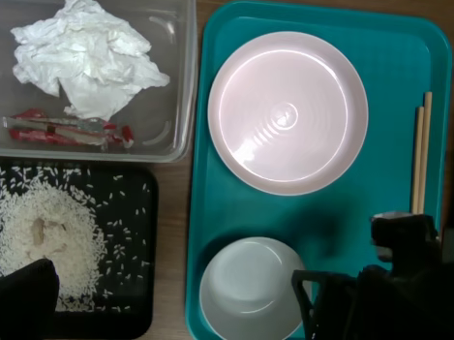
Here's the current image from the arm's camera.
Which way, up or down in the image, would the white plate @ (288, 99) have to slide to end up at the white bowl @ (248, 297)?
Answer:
Down
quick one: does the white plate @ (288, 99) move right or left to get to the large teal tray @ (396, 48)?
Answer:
Right
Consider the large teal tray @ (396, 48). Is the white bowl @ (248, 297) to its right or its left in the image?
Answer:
Left
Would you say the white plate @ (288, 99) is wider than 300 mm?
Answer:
No
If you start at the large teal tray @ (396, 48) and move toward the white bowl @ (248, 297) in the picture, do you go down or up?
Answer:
Down
